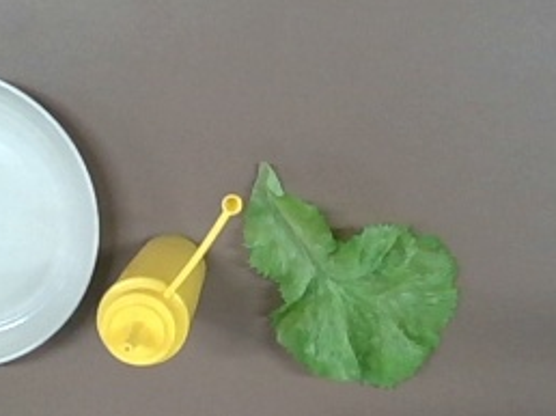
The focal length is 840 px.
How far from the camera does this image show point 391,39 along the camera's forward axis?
540mm

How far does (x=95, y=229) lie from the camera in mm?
528

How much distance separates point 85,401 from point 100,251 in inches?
4.31

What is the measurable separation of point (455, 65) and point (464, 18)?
29mm

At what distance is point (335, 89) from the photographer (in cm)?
54.4

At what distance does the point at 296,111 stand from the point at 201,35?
0.250 feet

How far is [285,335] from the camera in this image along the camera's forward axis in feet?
1.784

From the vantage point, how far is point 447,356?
571 millimetres

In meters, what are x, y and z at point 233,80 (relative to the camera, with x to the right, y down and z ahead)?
(-0.029, -0.080, 0.541)

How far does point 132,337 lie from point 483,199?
26.1 centimetres

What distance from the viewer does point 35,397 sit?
56.9 centimetres

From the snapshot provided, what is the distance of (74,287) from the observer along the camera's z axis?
53.7cm

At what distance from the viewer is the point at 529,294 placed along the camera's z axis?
0.565 m

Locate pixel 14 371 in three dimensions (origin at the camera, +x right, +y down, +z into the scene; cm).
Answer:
(-18.5, 11.5, 56.6)

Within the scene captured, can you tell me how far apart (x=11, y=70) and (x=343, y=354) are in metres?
0.283

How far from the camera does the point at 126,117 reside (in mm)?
543

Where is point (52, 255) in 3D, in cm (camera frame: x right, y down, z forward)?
(-15.0, 3.2, 54.6)

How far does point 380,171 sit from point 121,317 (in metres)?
0.217
